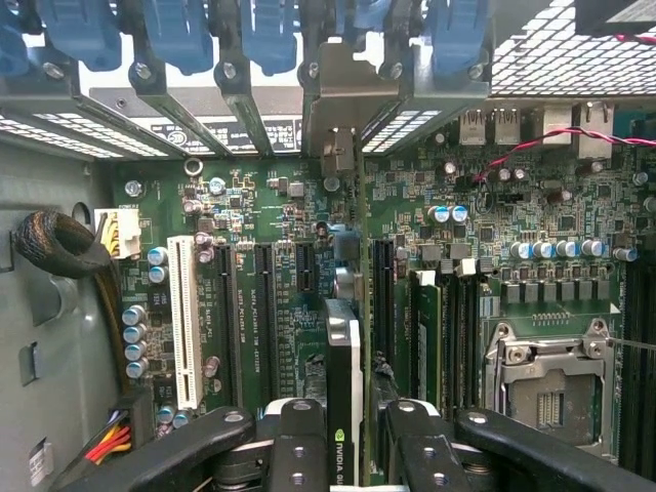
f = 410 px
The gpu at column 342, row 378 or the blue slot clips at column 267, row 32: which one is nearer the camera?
The blue slot clips.

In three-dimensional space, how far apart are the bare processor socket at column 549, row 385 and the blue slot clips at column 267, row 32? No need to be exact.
23 cm.

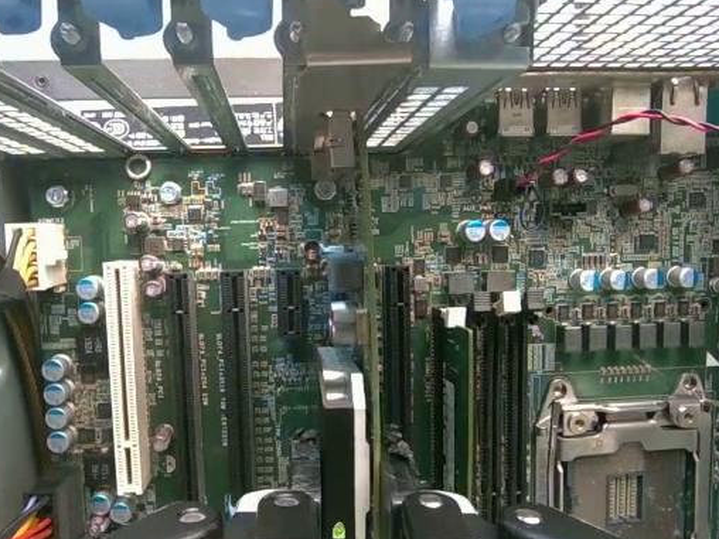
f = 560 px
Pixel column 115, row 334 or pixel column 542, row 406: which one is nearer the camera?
Pixel column 115, row 334.

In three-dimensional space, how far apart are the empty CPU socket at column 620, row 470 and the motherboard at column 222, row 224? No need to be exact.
19 cm.

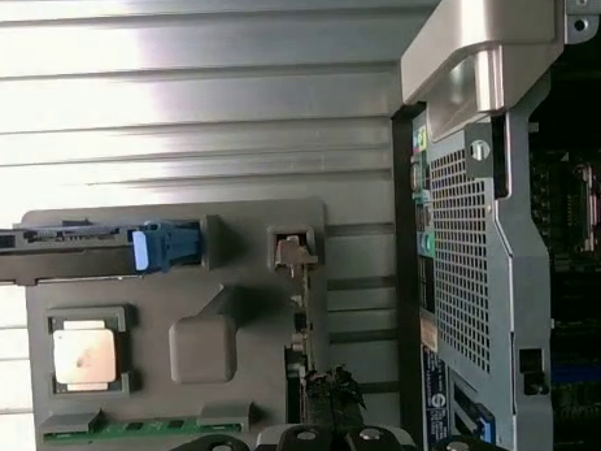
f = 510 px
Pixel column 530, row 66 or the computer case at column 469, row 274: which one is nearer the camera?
Pixel column 530, row 66.

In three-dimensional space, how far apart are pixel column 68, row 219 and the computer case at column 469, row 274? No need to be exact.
28 cm.

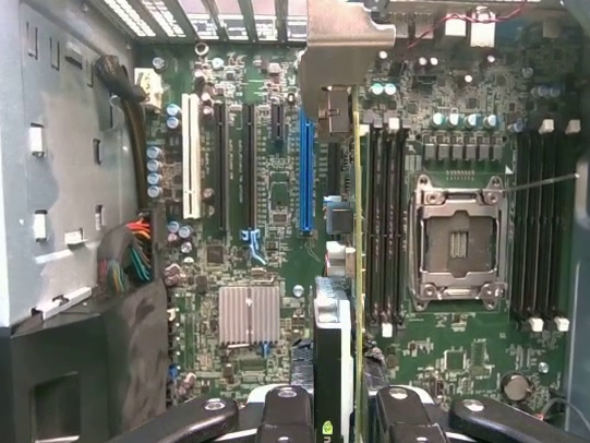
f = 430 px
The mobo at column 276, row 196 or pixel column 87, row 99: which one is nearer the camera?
Pixel column 87, row 99.

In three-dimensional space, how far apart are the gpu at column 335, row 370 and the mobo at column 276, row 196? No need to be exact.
21 cm.

